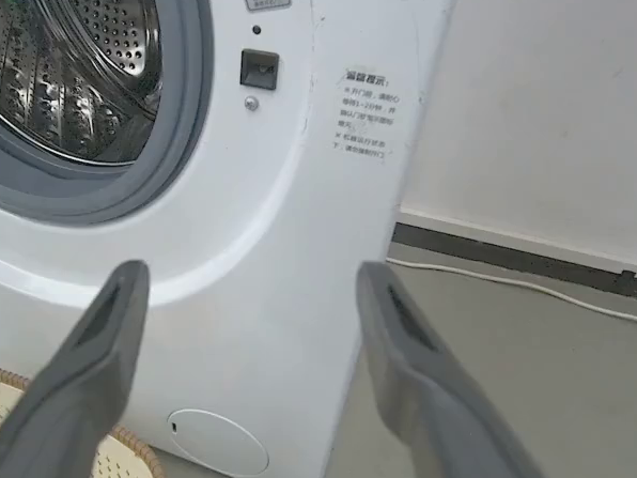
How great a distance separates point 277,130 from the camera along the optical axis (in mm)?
332

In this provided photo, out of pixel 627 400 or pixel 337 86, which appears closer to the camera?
pixel 337 86

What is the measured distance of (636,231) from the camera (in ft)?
2.892

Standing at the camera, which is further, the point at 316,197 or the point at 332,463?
the point at 332,463

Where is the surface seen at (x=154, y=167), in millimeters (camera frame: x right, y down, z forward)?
(-119, -52, 370)

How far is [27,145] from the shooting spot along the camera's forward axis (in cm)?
49.5

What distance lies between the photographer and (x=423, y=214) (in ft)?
3.139

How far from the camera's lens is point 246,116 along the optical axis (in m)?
0.334

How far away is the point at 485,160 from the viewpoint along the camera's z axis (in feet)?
2.873

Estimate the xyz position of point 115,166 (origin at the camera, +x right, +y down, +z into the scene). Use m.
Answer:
(-0.193, -0.070, 0.481)

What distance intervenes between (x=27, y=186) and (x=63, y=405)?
436 millimetres

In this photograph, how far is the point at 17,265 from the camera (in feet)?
1.573

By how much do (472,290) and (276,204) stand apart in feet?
2.130

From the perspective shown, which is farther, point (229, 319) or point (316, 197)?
point (229, 319)

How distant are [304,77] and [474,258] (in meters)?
0.731

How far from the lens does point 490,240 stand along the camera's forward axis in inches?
37.09

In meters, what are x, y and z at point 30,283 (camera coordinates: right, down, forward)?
(-0.279, 0.043, 0.476)

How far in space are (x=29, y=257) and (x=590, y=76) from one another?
75.2 centimetres

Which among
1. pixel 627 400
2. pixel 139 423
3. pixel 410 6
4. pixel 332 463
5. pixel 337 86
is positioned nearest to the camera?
pixel 410 6

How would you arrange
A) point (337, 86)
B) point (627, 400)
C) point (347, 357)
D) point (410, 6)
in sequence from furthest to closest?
point (627, 400)
point (347, 357)
point (337, 86)
point (410, 6)

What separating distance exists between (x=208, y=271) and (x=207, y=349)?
0.083 meters

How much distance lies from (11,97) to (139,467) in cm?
38.0

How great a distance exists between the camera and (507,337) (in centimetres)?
84.4
